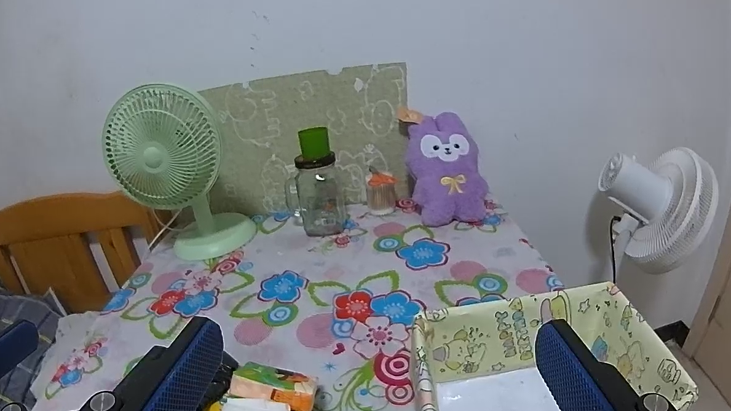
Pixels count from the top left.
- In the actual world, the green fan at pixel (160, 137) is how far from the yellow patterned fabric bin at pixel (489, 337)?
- The distance is about 51.8 cm.
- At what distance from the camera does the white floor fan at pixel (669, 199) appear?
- Roughly 61.6 cm from the viewpoint.
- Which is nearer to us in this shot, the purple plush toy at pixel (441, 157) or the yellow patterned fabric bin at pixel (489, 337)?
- Pretty sure it's the yellow patterned fabric bin.
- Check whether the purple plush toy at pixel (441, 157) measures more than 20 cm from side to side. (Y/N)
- N
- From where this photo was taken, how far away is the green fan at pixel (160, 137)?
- The camera is 49.9 cm from the green fan at pixel (160, 137).
